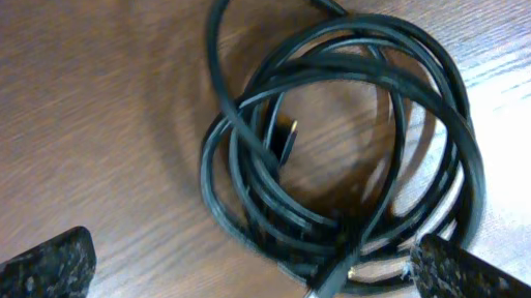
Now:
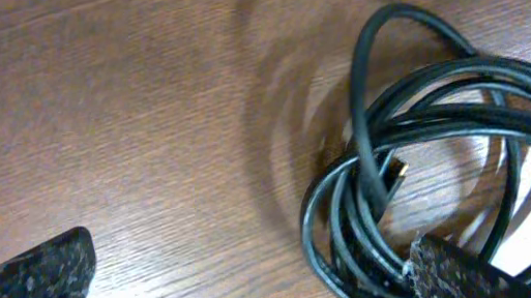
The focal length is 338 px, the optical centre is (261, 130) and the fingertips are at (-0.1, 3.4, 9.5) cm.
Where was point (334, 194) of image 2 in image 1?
[230, 155]
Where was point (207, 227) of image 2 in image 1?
[128, 202]
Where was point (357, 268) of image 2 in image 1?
[271, 226]
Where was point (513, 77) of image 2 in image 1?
[378, 30]
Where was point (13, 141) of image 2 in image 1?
out of view
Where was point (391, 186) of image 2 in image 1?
[284, 142]
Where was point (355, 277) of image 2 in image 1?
[274, 236]
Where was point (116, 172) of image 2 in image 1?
[32, 160]
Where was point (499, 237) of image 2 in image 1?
[392, 178]
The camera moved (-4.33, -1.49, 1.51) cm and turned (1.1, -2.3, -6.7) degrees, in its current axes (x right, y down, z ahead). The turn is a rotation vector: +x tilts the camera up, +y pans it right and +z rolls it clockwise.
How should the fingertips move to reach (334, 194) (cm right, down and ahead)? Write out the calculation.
Match in image 1: (230, 155)
Lens distortion: small
With the camera's turn undone = (230, 155) rotated by (-1.1, 2.3, 6.7) degrees = (240, 158)
Disparity in x = 240 - 334 = -94 px
Pixels from centre = 240 - 261 = -21 px
Depth = (focal length × move right - pixels from centre × move ahead) / disparity = (338 × (-4.33) - (-21) × 1.51) / (-94) = (-1463.54 - (-31.71)) / (-94) = -1431.83 / (-94) = 15.2 cm
Right of the camera = (x - centre x) × depth / focal length = (334 - 261) × 15.2 / 338 = 3.3 cm
Down from the camera = (y - centre y) × depth / focal length = (194 - 130) × 15.2 / 338 = 2.9 cm
From the fingertips = (right, down, depth) - fingertips = (3.3, 2.9, 15.2) - (-0.1, 3.4, 9.5) = (3.4, -0.5, 5.7) cm
Would closing now pinch that exact spot? no
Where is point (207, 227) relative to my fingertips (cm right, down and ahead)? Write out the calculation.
Match in image 1: (128, 202)
Lens distortion: small
With the camera's turn undone = (128, 202) rotated by (-1.1, 2.3, 6.7) degrees = (135, 193)
Disparity in x = 135 - 207 = -72 px
Pixels from centre = 135 - 261 = -126 px
Depth = (focal length × move right - pixels from centre × move ahead) / disparity = (338 × (-4.33) - (-126) × 1.51) / (-72) = (-1463.54 - (-190.26)) / (-72) = -1273.28 / (-72) = 17.7 cm
Right of the camera = (x - centre x) × depth / focal length = (207 - 261) × 17.7 / 338 = -2.8 cm
Down from the camera = (y - centre y) × depth / focal length = (227 - 130) × 17.7 / 338 = 5.1 cm
From the fingertips = (right, down, depth) - fingertips = (-2.8, 5.1, 17.7) - (-0.1, 3.4, 9.5) = (-2.7, 1.7, 8.2) cm
Would closing now pinch that exact spot? no
